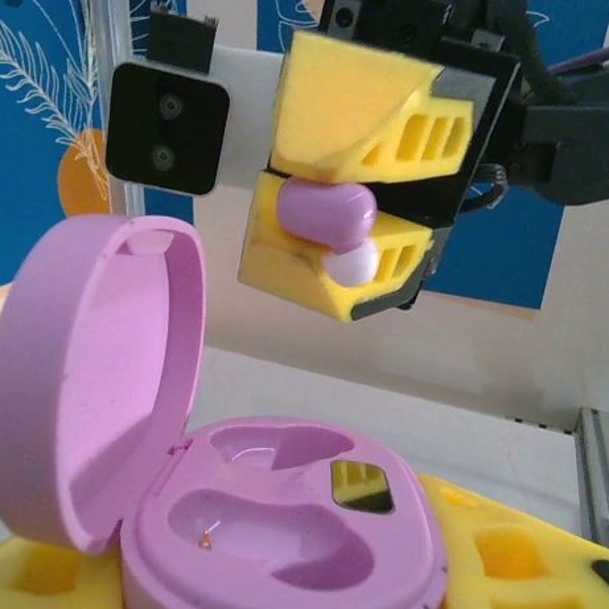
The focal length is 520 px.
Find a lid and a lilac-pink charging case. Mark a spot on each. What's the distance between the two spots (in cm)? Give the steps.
Lid: at (90, 379), depth ≈ 6.7 cm
Lilac-pink charging case: at (94, 468), depth ≈ 6.9 cm
Offset in the image plane ≈ 1.2 cm
Depth offset = 6.9 − 6.7 = 0.2 cm
Total distance = √(offset in the image plane² + depth offset²) = √(1.2² + 0.2²) = 1.2 cm
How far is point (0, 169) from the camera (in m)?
0.665
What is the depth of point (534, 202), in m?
0.629
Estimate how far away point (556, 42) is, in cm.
56.9
